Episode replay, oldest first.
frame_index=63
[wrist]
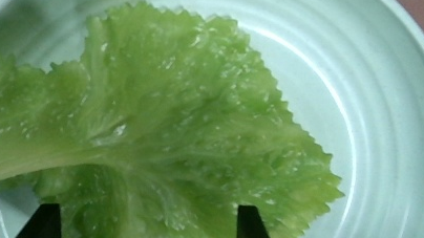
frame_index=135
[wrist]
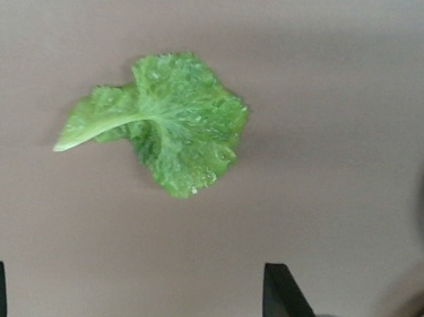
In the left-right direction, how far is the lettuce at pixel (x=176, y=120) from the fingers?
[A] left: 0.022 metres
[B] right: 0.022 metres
[B]
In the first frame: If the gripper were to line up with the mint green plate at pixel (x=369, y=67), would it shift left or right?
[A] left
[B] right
[B]
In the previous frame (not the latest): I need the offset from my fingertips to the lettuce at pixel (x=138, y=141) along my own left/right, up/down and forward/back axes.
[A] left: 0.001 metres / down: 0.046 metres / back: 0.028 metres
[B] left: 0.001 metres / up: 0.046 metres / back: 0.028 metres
[B]
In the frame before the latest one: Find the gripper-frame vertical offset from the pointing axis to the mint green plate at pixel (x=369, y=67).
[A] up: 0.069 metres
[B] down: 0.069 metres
[A]
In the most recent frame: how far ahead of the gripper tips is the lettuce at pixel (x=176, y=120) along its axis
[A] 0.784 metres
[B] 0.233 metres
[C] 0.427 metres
[B]
